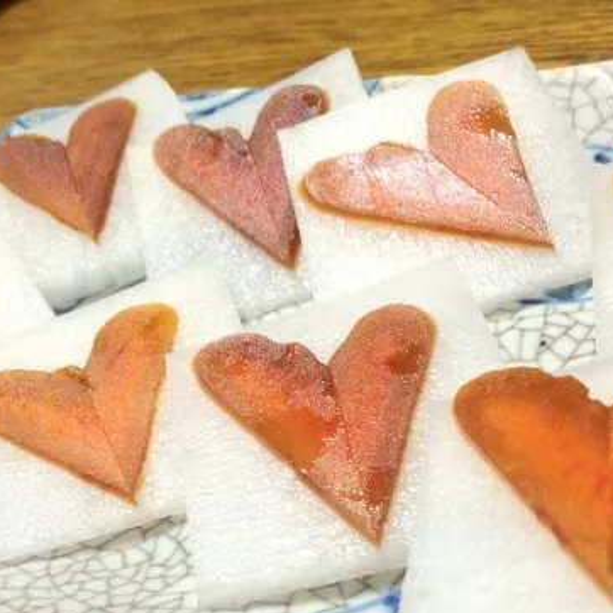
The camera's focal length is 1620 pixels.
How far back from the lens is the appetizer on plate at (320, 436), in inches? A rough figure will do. 8in
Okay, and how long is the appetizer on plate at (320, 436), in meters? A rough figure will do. 0.06m
